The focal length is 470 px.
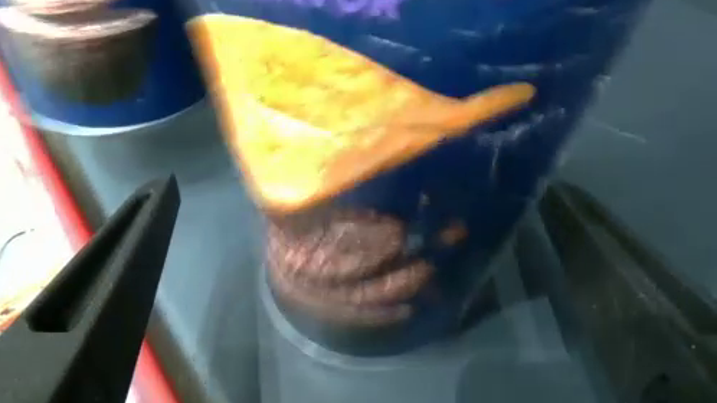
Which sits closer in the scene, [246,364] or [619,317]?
[619,317]

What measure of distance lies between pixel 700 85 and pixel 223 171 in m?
0.218

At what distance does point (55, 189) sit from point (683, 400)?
0.674 ft

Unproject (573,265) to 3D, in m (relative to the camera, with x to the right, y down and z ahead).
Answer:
(0.048, 0.014, 0.108)

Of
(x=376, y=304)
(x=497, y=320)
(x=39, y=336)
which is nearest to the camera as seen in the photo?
(x=39, y=336)

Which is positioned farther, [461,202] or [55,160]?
[55,160]

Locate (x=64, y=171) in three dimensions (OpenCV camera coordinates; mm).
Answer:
(-123, -12, 188)

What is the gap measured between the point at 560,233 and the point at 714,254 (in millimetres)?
110

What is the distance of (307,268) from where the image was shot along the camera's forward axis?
110mm

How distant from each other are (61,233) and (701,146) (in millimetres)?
265

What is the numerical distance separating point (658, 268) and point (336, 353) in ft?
0.309

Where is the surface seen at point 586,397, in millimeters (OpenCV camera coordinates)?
(70, 61, 148)

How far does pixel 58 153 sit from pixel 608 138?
239 mm

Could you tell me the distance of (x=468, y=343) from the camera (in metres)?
0.156

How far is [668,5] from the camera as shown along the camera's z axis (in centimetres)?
25.0

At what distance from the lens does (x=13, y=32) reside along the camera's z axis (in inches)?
5.02

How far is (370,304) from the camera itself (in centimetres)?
11.6

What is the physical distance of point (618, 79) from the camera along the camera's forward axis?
0.229 m

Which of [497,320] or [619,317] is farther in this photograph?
[497,320]

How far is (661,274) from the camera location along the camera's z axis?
90 mm

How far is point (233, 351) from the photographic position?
0.150 meters

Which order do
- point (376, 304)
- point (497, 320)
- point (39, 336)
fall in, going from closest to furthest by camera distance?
point (39, 336), point (376, 304), point (497, 320)

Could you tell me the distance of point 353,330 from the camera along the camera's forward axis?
0.130m
